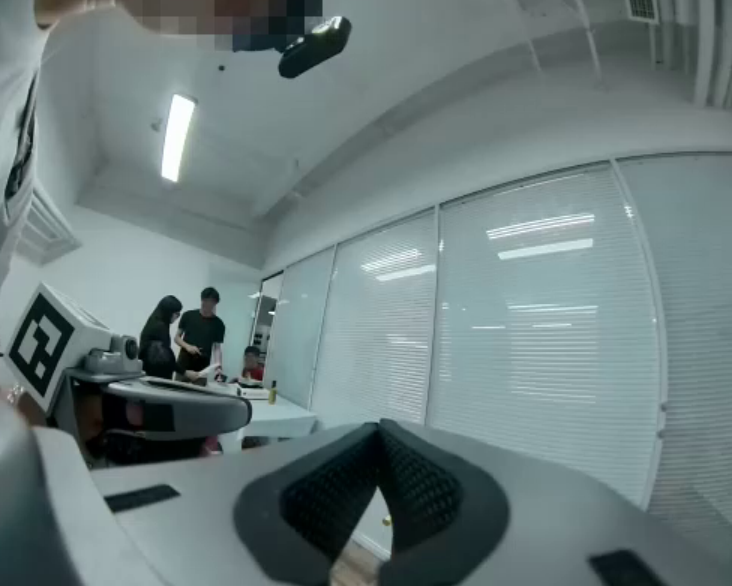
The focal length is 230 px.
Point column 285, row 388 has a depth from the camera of 6.8 feet.
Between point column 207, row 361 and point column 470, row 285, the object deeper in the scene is point column 207, row 361.
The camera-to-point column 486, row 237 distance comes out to 3.8 feet.
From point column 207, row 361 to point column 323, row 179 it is 8.6 feet.
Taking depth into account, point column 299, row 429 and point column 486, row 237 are 5.9 feet apart.
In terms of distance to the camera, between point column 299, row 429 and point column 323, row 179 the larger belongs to point column 323, row 179.
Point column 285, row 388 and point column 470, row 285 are 6.3 feet apart.
